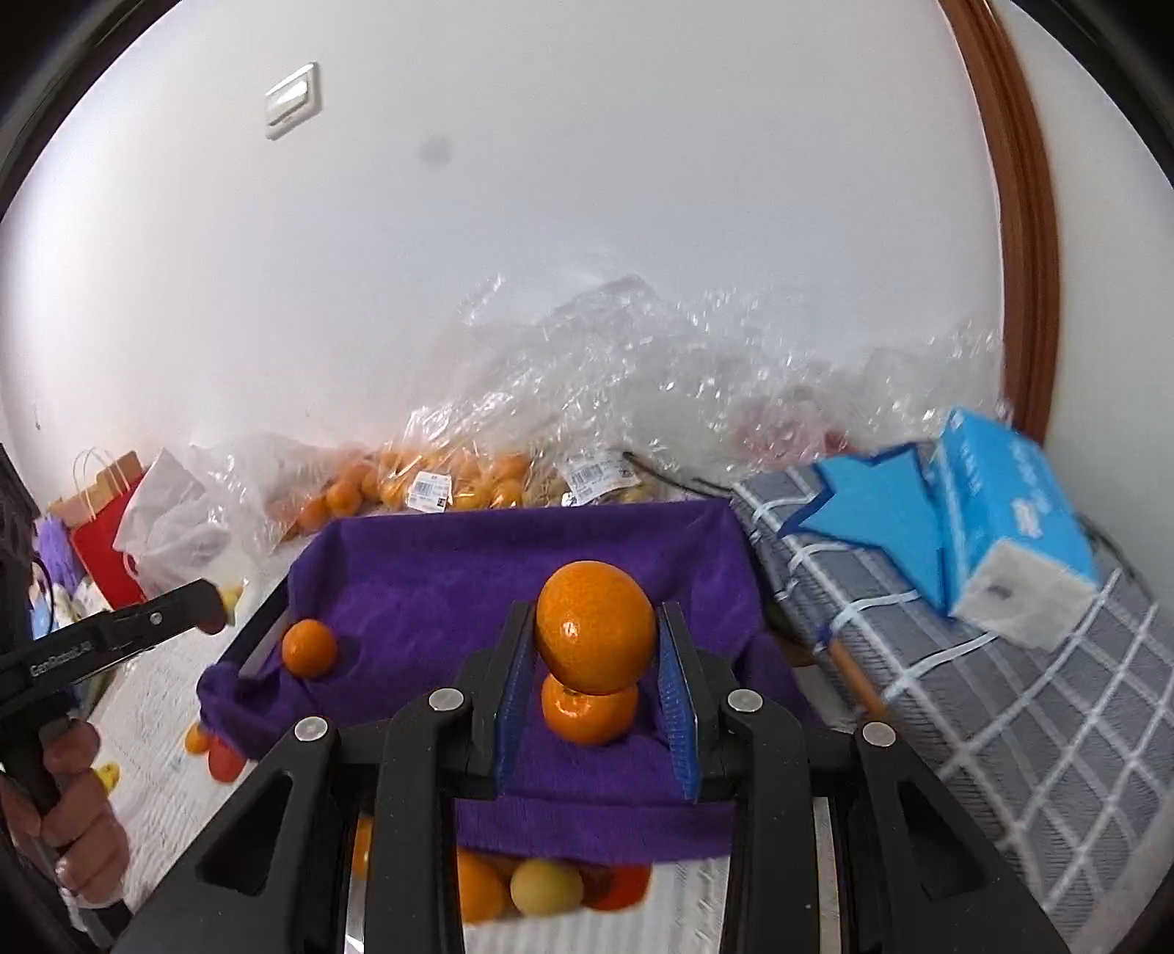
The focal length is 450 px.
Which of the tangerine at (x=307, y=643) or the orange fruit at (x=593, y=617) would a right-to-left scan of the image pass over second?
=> the tangerine
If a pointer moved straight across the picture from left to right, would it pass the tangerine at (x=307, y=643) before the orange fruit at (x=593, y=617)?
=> yes
